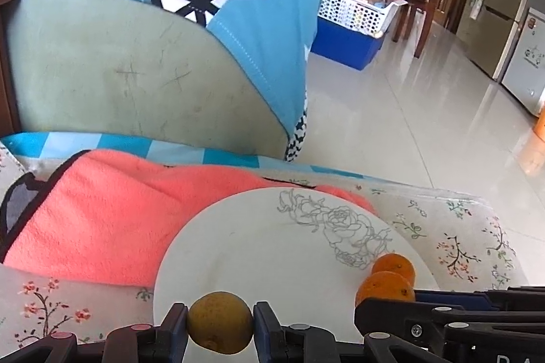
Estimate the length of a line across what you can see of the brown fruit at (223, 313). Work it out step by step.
Actual size ~ 2.3 cm
Opposite edges: (211, 350), (230, 293)
Size in pixels = sqrt((230 - 211)**2 + (350 - 293)**2) = 60 px
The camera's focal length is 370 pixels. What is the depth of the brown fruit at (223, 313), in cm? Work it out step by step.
Distance from the camera = focal length * actual size / size in pixels = 370 * 2.3 / 60 = 14.2 cm
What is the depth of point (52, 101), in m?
0.363
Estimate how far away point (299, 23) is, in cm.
28.4
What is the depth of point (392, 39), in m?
2.213
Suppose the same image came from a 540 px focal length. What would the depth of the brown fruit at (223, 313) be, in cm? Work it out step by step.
Distance from the camera = focal length * actual size / size in pixels = 540 * 2.3 / 60 = 20.7 cm
